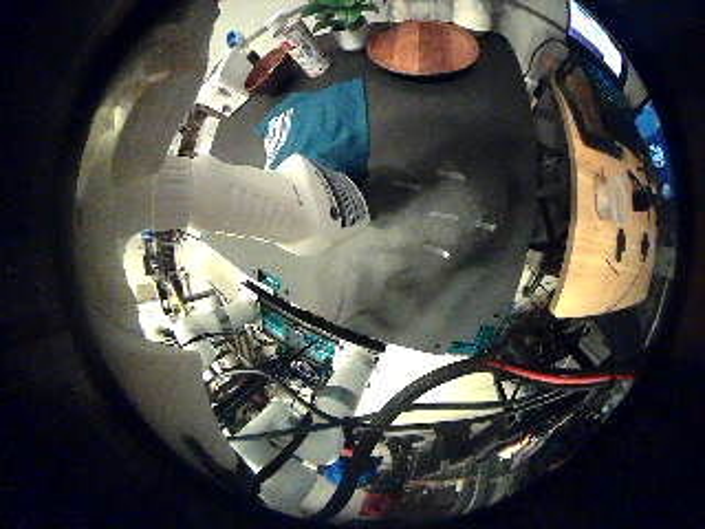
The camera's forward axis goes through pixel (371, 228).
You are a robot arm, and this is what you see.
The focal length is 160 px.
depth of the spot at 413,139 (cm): 29.0
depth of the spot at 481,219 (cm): 25.7
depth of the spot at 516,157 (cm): 23.5
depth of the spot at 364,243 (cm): 31.4
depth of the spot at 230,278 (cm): 157.3
